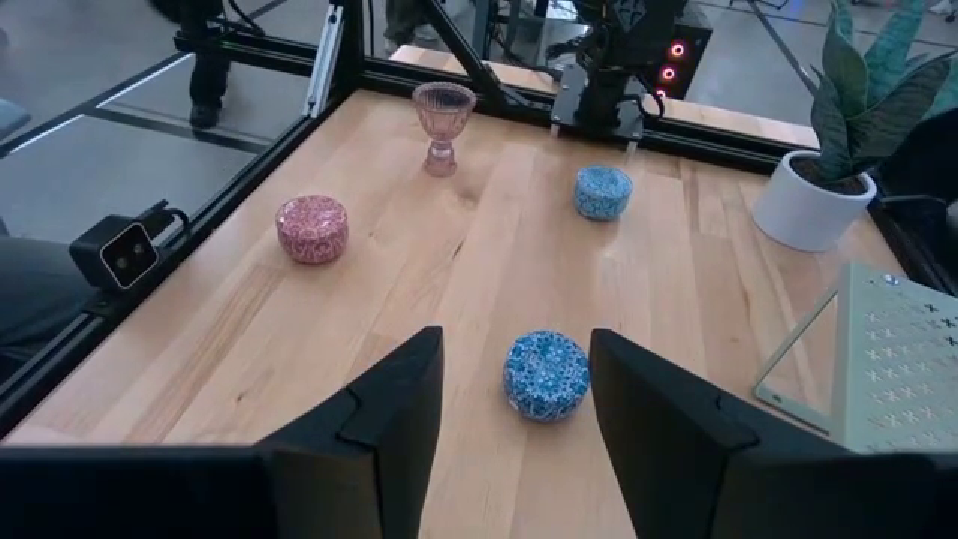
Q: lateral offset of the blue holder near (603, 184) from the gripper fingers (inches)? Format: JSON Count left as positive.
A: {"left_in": -5.0}
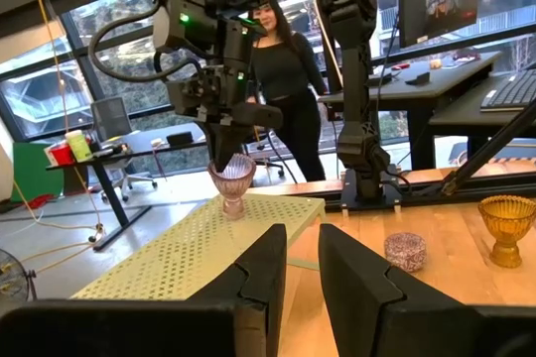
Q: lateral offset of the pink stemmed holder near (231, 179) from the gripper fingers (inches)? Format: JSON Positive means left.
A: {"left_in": 2.6}
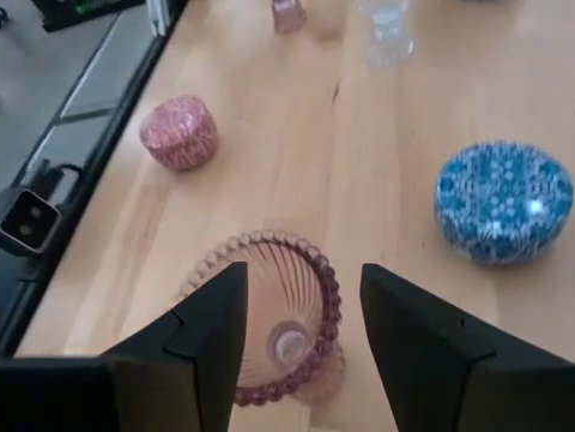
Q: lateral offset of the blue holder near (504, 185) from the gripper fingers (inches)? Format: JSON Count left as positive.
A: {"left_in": -4.2}
